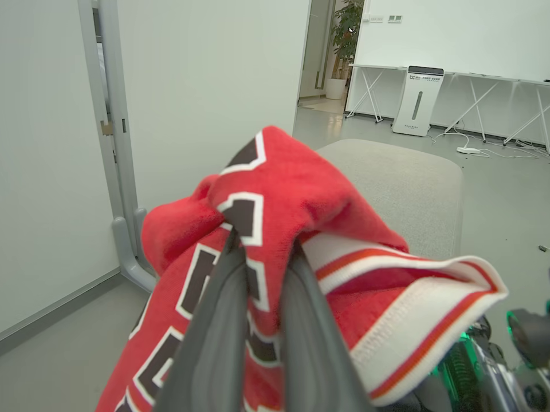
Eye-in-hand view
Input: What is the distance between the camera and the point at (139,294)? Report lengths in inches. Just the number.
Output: 30.3
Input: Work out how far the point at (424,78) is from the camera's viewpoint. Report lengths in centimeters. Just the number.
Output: 270.8
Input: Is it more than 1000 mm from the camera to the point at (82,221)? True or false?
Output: false
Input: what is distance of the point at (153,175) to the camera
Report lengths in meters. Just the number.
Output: 0.766
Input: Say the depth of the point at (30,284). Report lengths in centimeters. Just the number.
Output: 56.5
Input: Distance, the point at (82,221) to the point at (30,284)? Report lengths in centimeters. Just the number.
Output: 16.8
